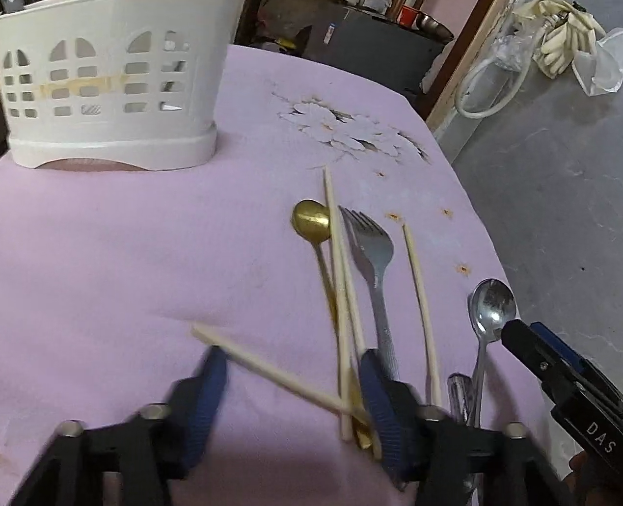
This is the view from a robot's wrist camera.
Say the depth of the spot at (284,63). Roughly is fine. 41 cm.
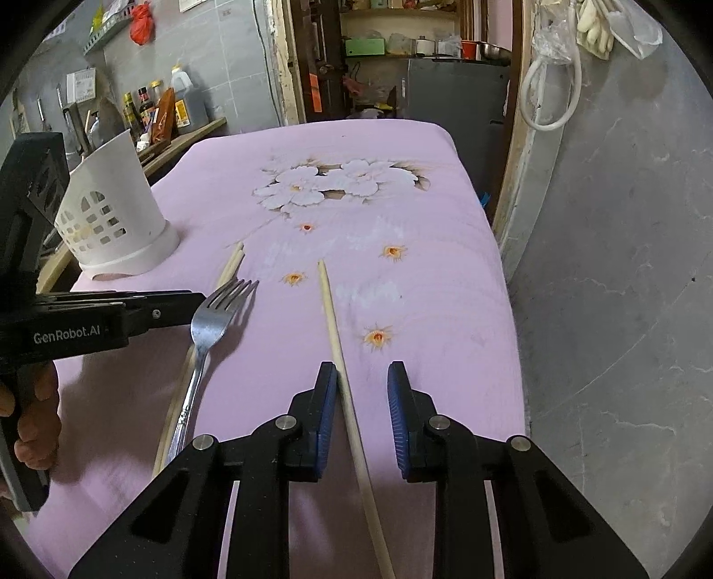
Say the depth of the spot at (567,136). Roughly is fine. 51 cm.
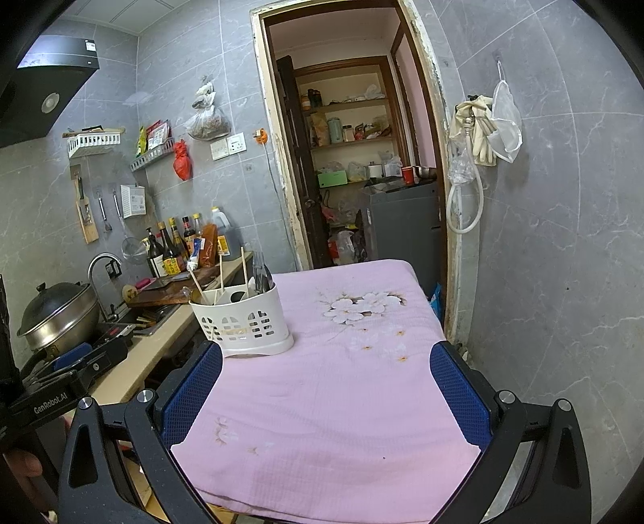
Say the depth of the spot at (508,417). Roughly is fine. 5 cm.
